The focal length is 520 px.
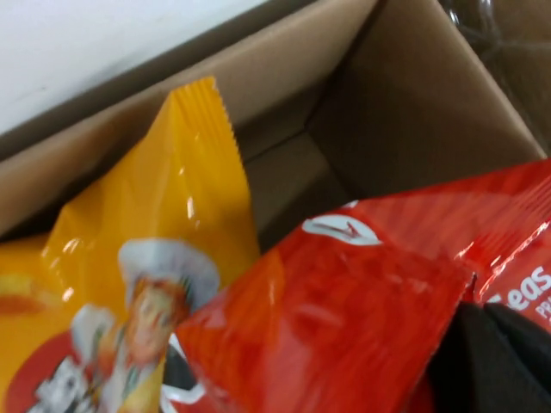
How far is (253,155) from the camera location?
1.073 ft

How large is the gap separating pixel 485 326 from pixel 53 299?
0.126 m

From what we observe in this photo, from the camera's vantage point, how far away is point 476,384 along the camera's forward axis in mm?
80

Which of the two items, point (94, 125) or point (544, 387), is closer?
point (544, 387)

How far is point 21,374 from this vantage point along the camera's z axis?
0.501 feet

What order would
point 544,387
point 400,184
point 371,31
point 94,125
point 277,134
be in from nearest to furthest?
point 544,387 → point 94,125 → point 371,31 → point 400,184 → point 277,134

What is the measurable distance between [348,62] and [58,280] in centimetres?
16.6

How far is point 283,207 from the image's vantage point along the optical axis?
0.336 meters

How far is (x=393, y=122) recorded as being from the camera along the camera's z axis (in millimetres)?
251

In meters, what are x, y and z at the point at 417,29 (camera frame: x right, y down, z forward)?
(0.056, -0.071, 0.201)

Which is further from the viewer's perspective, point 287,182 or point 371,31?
point 287,182

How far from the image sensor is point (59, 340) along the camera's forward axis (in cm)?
15.8

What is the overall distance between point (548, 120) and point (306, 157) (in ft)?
0.569

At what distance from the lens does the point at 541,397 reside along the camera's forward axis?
0.077 meters

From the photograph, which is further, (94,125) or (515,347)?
(94,125)

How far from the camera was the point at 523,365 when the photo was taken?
0.284 feet

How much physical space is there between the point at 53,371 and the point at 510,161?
0.172 meters

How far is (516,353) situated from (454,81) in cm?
13.3

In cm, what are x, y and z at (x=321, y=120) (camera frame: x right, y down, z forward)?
(3.0, -5.7, 31.5)

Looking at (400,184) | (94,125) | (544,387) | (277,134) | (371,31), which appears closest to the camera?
(544,387)

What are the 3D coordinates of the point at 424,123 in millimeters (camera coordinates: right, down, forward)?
(67, -40, 229)

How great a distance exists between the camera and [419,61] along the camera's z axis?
0.688 ft
